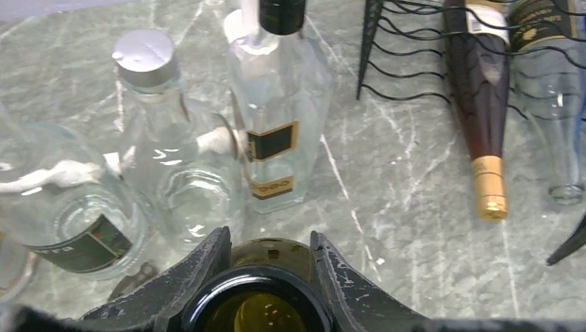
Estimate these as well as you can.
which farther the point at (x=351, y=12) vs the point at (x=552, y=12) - The point at (x=351, y=12)
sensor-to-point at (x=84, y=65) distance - 52 cm
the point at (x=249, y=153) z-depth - 33 cm
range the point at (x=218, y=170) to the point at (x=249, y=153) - 3 cm
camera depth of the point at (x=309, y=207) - 45 cm
